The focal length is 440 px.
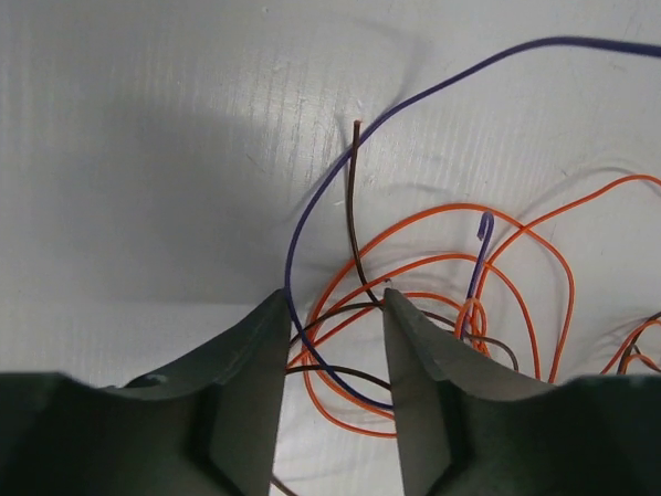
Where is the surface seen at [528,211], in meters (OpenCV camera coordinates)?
(0.080, -0.015, 0.173)

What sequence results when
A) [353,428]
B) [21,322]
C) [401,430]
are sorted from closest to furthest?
1. [401,430]
2. [21,322]
3. [353,428]

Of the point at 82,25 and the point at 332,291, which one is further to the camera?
the point at 332,291

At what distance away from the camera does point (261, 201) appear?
138 mm

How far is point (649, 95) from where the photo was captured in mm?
173

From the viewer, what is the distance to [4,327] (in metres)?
0.127

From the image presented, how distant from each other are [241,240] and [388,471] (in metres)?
0.130

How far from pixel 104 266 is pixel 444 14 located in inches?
5.18

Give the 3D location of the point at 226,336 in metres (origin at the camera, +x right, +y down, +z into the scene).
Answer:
(-0.024, 0.020, 0.100)

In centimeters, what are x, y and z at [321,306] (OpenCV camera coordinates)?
(-0.3, 2.1, 15.5)

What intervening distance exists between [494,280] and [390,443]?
3.34 inches

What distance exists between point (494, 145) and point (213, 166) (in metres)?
0.100

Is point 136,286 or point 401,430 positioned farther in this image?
point 136,286

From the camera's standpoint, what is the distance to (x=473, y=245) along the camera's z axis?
170 mm

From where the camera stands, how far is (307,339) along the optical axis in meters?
0.159

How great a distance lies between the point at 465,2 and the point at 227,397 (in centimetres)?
13.8

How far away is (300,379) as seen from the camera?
0.539 feet

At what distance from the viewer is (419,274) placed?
0.543ft

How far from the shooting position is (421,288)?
16.8 centimetres

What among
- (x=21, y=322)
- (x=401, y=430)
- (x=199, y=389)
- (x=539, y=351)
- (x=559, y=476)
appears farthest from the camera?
(x=539, y=351)

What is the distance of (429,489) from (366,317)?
0.094 m

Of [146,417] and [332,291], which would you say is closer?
[146,417]

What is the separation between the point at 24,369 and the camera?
13.2cm
